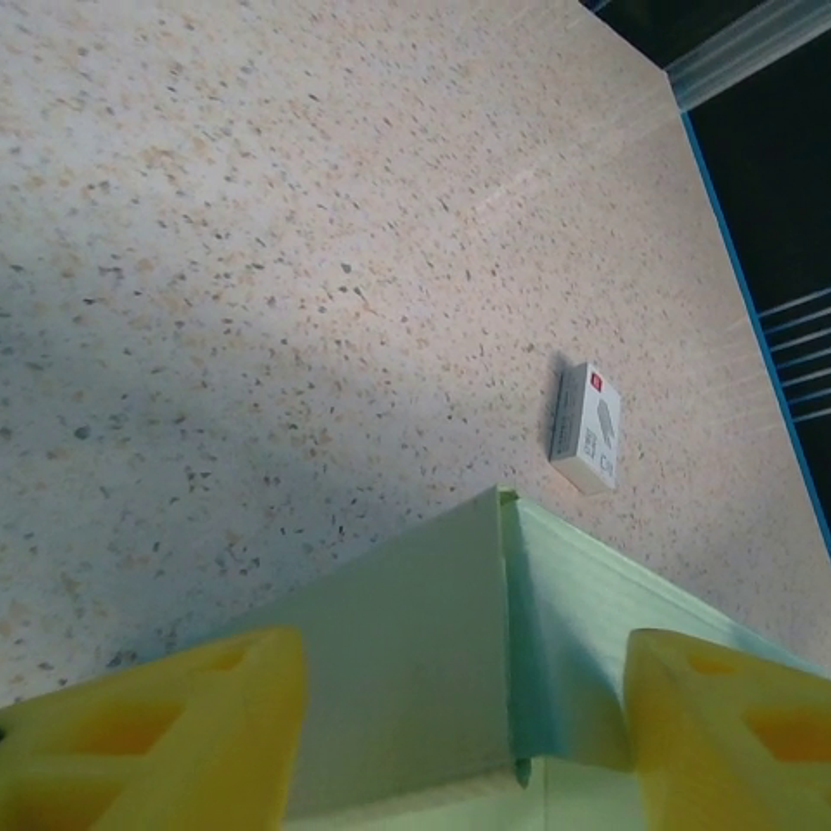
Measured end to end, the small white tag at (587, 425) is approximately 6.0 centimetres.
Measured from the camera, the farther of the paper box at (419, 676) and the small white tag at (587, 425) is the small white tag.
